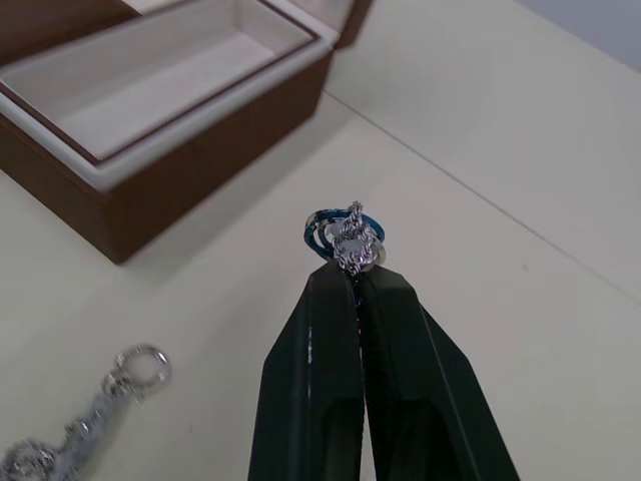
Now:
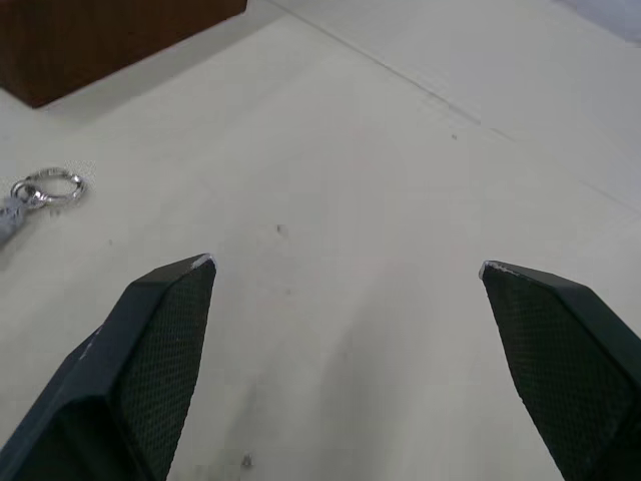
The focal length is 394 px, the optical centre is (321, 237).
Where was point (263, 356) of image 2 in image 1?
out of view
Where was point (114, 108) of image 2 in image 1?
[193, 258]
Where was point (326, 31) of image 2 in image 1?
[394, 135]
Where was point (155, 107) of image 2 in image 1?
[232, 254]
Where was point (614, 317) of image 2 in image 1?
on the gripper
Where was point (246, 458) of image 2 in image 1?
out of view
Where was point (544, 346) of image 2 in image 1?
on the gripper
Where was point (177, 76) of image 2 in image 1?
[252, 211]
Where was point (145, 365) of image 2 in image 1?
on the gripper
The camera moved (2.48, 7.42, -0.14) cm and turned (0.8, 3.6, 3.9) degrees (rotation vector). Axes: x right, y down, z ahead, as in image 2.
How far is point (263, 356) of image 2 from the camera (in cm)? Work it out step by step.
In image 1: out of view, so can't triangulate
Estimated depth ≈ 12.7 cm
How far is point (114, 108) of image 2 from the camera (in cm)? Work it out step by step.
In image 1: (193, 258)
Lens distortion: small
With the camera's turn undone = (193, 258) rotated by (-0.8, -3.6, -3.9) degrees = (167, 274)
Shift in y = 274 − 108 = 166 px
Pixels from centre = 274 − 237 = 37 px
Depth = (focal length × move down − pixels from centre × move ahead) ÷ shift = (394 × 7.42 − 37 × (-0.14)) ÷ 166 = (2923.48 − (-5.18)) ÷ 166 = 2928.66 ÷ 166 = 17.6 cm
